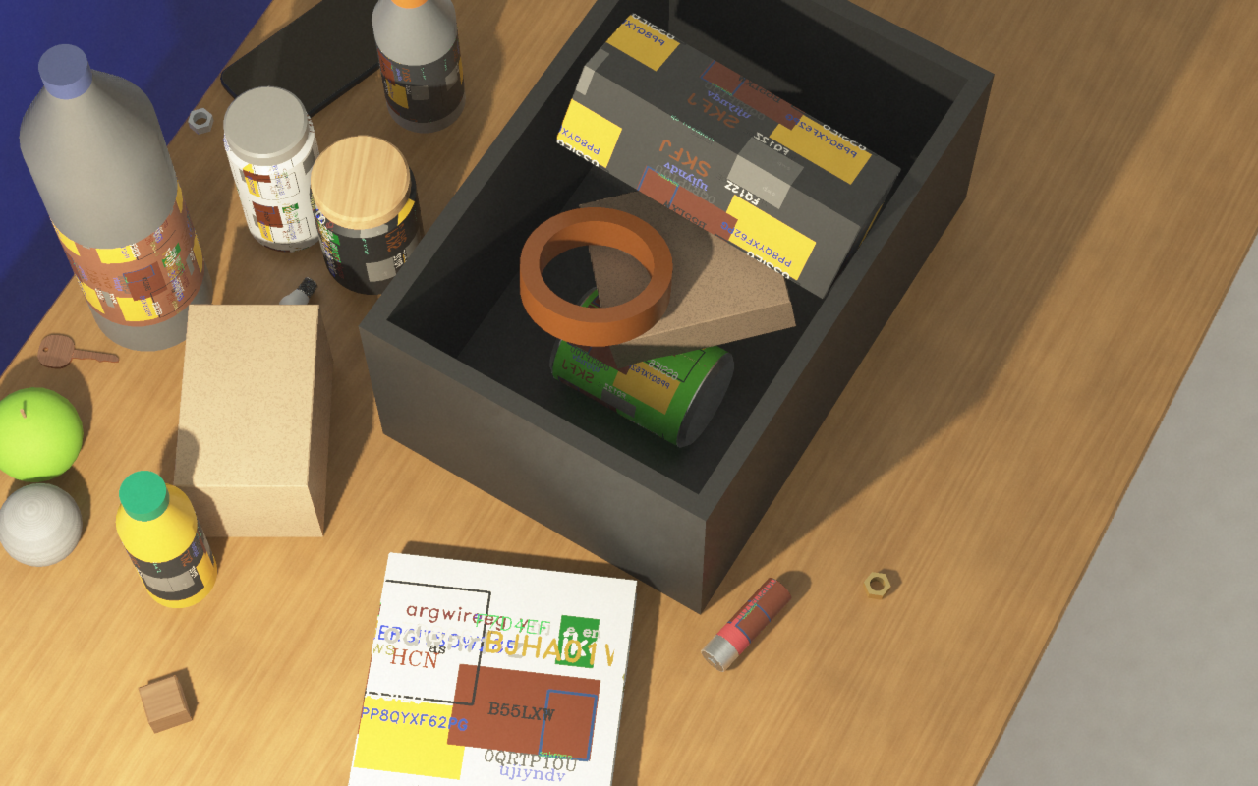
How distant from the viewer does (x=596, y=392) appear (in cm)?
175.8

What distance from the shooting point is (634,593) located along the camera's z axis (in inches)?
67.63

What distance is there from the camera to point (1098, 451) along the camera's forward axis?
70.39 inches

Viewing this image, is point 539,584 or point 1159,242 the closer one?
point 539,584

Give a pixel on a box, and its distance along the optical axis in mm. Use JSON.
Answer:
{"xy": [256, 420], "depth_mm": 1702}

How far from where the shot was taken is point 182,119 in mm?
2414

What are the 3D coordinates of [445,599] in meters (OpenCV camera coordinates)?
(-0.123, 0.139, 1.717)

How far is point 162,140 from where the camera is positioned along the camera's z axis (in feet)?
5.42

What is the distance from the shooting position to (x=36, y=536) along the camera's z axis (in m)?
1.71

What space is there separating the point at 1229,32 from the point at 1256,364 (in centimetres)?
64.8

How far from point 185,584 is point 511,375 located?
0.28 m

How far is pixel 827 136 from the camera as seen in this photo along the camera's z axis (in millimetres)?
1688

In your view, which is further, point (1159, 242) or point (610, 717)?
point (1159, 242)

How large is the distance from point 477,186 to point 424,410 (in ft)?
0.51

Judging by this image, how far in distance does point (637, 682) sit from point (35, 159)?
1.713ft

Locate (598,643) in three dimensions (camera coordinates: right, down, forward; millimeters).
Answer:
(-21, 167, 1703)

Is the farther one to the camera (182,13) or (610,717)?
(182,13)

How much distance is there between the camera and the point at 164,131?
7.843 ft
